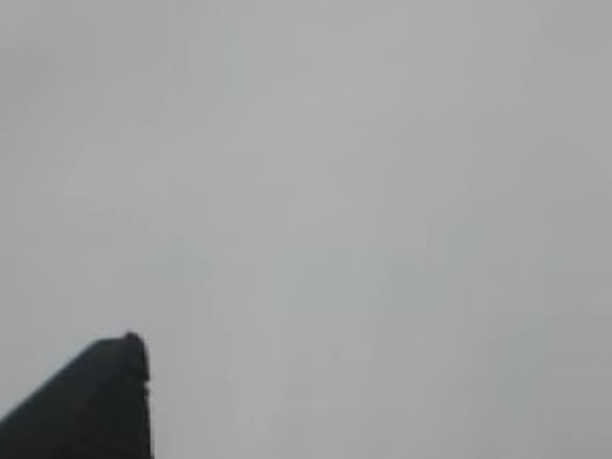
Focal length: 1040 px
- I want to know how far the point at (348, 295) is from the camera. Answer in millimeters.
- Maybe 390 mm.
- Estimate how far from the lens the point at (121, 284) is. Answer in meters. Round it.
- I'd say 0.41 m.
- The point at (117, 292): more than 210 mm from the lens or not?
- Yes
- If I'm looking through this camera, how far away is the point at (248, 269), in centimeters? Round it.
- Somewhere near 40 cm.
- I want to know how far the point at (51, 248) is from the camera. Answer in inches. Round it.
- About 17 in from the camera.
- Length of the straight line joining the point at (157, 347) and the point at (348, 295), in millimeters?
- About 71 mm.
